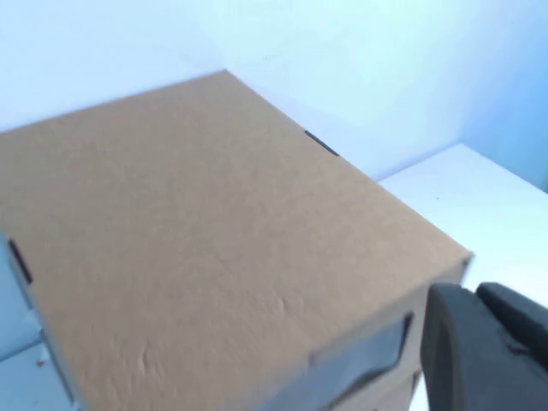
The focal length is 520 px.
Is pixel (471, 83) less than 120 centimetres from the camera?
yes
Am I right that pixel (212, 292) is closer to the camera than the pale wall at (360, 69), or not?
yes
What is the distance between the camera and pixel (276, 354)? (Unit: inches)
around 12.6 inches
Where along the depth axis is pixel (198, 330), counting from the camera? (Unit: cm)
around 33.1 centimetres
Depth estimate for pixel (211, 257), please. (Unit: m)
around 0.380 metres
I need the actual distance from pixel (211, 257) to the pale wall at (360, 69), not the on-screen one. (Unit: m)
around 0.445 metres
